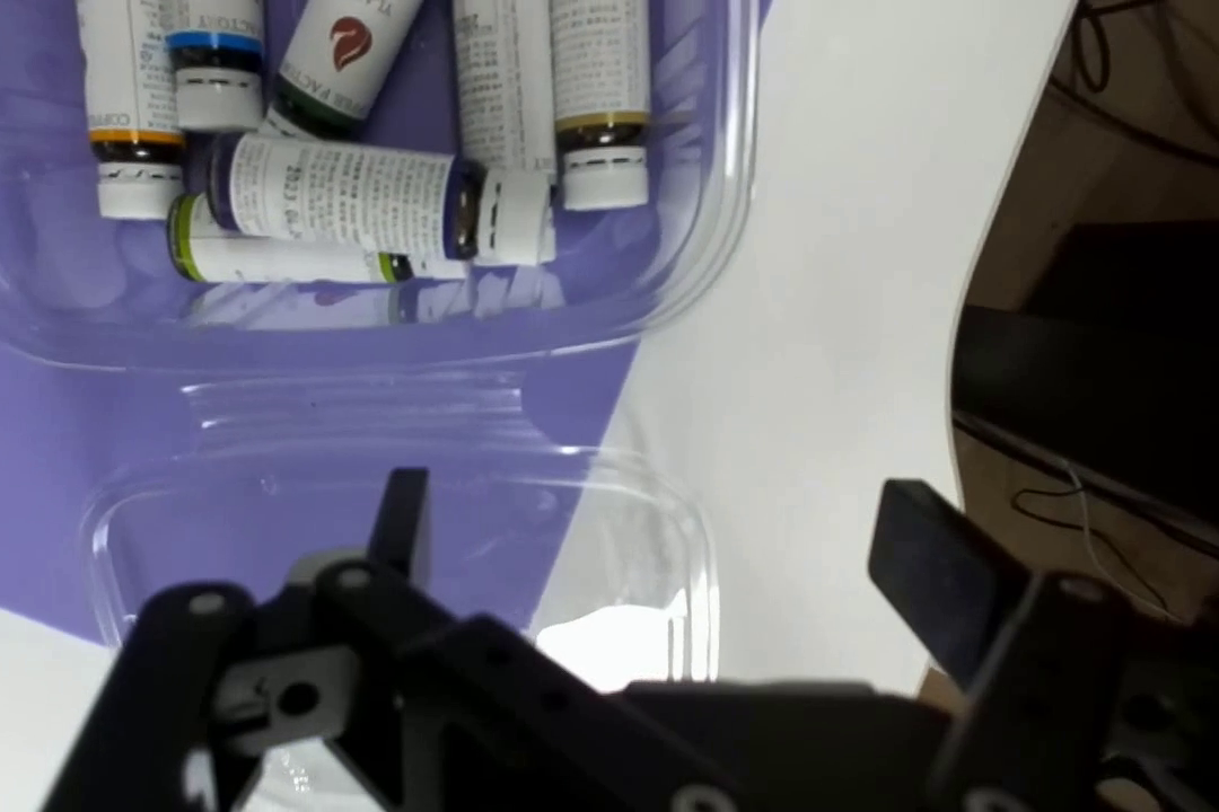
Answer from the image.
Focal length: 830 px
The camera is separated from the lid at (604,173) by 20.8cm.
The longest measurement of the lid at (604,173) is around 2.2cm.
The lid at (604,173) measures 1.5cm across.
